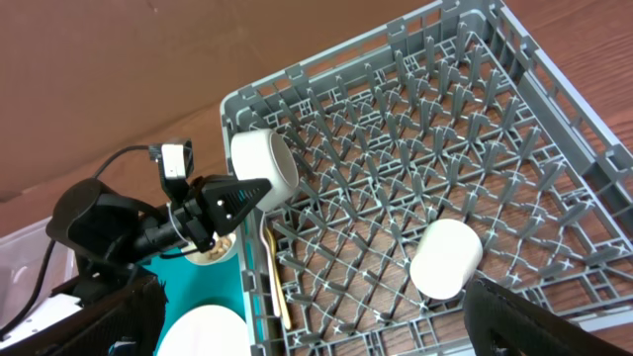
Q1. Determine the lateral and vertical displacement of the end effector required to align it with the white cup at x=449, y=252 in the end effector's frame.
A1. The gripper should go 14.9 cm to the right and 15.3 cm down.

